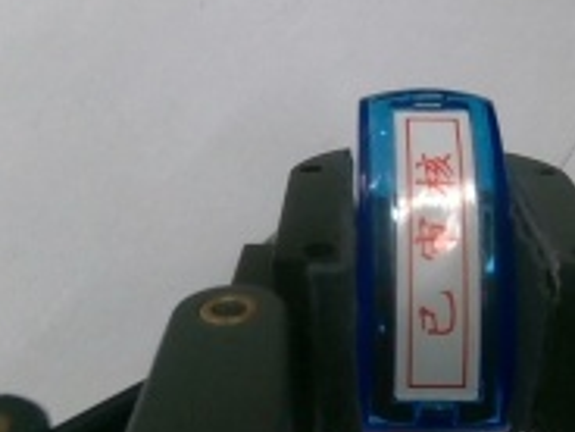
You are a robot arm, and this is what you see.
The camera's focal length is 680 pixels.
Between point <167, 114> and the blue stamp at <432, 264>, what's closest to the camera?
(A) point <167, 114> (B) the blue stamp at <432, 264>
B
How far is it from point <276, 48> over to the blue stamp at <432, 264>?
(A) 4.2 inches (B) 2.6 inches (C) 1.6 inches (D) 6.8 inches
A
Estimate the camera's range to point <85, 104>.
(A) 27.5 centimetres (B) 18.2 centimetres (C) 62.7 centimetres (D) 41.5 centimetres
B
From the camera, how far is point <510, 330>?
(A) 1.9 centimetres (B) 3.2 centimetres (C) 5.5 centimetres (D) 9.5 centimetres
D
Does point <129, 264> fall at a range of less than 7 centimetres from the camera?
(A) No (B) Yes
A
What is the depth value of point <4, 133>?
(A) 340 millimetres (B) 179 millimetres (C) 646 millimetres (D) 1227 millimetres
B
